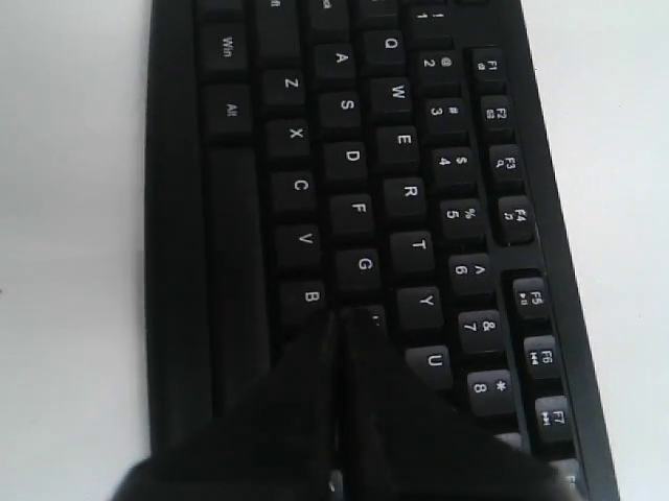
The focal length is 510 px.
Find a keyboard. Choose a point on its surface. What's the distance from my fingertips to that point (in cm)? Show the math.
Where the fingertips would meet: at (340, 374), depth ≈ 12.0 cm
Keyboard: at (349, 157), depth ≈ 17.7 cm
Forward = object depth − fingertip depth = 17.7 − 12.0 = 5.7 cm
Right of the fingertips ≈ 0.4 cm
Down from the fingertips ≈ -5.9 cm
Total distance = √(forward² + right² + down²) = √(5.7² + 0.4² + (-5.9)²) = 8.2 cm
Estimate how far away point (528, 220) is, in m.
0.178
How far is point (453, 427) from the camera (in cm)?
6.7
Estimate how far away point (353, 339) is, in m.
0.098
